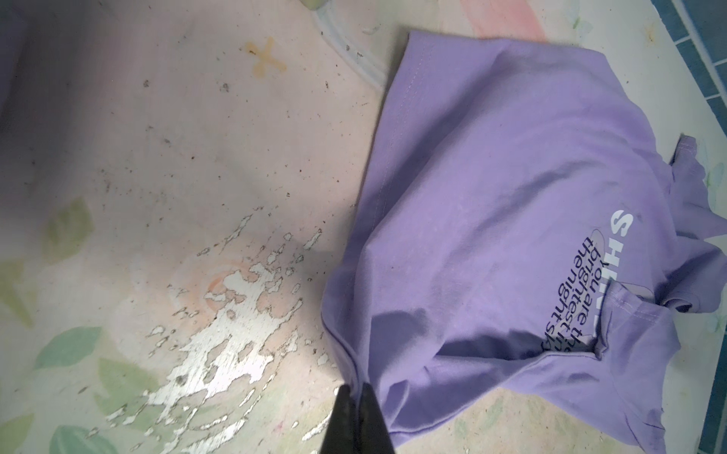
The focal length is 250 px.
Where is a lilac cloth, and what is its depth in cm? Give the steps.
Position in the image: (526, 249)
Opposite edges: (493, 387), (599, 54)
Size in the image = √((599 − 493)² + (387 − 54)²) = 349 px
Actual size ≈ 31.4 cm
Depth = focal length × actual size / size in the image = 250 × 31.4 / 349 = 22.5 cm
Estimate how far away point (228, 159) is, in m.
0.15
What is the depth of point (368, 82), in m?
0.18
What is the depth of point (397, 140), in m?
0.18
